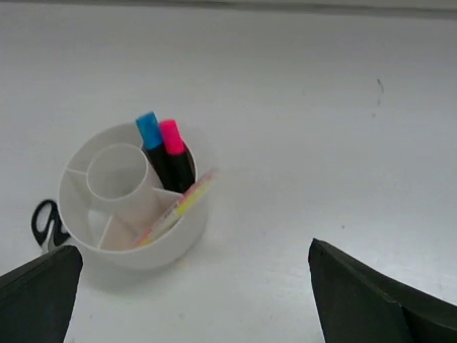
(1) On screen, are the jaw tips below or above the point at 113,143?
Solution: Below.
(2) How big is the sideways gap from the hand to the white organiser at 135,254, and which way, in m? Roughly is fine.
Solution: Left 0.06 m.
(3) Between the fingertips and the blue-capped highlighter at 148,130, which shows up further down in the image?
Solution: The fingertips.
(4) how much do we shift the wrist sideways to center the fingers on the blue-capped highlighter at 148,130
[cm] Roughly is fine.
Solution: Left 5 cm.
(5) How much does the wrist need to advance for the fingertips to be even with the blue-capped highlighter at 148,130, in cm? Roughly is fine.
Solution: Around 24 cm.
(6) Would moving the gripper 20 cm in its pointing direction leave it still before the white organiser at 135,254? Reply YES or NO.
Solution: NO.
